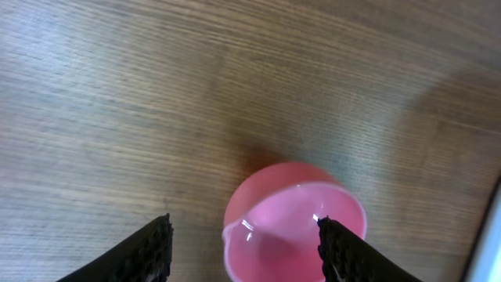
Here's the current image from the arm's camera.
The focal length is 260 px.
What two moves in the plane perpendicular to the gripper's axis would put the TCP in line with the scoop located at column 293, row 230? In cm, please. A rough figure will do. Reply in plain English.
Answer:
The in-plane displacement from the gripper axis to the scoop located at column 293, row 230 amounts to 3 cm to the right and 4 cm down.
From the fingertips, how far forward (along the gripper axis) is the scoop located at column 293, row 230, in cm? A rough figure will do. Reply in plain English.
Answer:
The along-axis distance from the fingertips to the scoop located at column 293, row 230 works out to 4 cm.
